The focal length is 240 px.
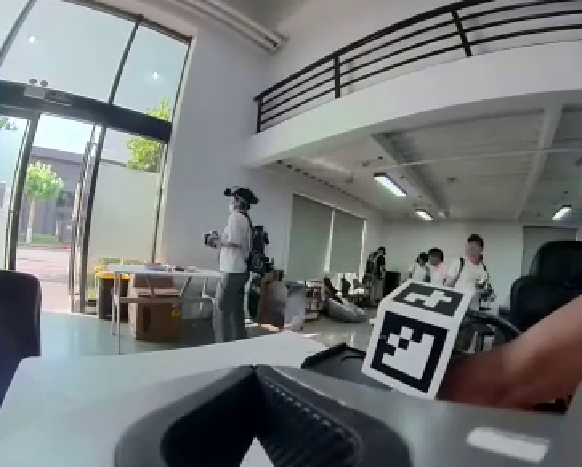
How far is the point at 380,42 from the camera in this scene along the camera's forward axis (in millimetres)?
2700

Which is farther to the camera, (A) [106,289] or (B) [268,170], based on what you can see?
(B) [268,170]

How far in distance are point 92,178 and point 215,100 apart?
222.5 cm

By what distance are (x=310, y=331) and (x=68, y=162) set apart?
14.883 feet

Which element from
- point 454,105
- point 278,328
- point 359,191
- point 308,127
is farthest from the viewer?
point 359,191

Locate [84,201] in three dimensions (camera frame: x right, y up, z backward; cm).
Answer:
(-258.6, 45.1, -239.1)

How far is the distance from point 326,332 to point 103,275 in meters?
3.65

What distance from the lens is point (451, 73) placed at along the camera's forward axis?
193.0cm

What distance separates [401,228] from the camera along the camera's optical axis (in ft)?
20.71

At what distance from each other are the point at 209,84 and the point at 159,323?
3.59 m

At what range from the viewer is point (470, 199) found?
487.1cm

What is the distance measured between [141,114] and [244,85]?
1884mm

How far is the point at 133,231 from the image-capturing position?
2880 millimetres

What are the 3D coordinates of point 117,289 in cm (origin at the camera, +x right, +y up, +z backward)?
(-161.9, -52.1, -188.1)

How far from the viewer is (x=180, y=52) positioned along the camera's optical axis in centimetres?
329.0

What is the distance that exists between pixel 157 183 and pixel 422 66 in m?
3.71

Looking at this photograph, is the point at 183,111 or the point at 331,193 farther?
the point at 331,193

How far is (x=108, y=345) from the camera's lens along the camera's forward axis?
69.28 inches

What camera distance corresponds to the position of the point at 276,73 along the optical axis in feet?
12.98

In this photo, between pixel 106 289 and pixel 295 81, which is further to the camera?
pixel 295 81

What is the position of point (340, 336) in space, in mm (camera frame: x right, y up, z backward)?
(913, -1804, -4066)

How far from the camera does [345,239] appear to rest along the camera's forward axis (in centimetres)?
637.3

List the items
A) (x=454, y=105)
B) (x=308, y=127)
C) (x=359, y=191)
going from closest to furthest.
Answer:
1. (x=454, y=105)
2. (x=308, y=127)
3. (x=359, y=191)
